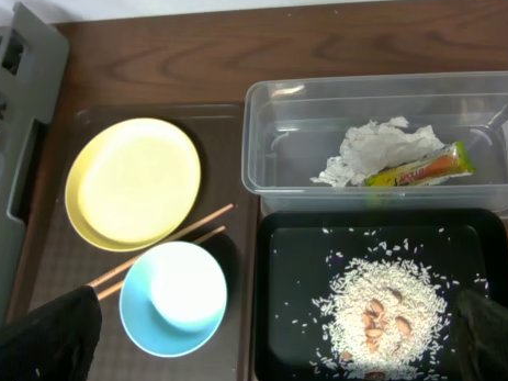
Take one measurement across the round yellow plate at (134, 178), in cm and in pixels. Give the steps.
Physical span ~ 18.7 cm
Opposite edges: (69, 216), (197, 152)
Span in the image = sqrt((197 - 69)**2 + (216 - 152)**2) = 143 px
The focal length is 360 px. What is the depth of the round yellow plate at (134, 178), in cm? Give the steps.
Distance from the camera = focal length * physical span / span in the image = 360 * 18.7 / 143 = 47.1 cm
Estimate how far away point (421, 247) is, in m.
0.42
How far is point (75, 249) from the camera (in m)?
0.47
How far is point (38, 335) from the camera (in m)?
0.07
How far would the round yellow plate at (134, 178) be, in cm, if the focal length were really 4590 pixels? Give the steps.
Distance from the camera = focal length * physical span / span in the image = 4590 * 18.7 / 143 = 600.2 cm
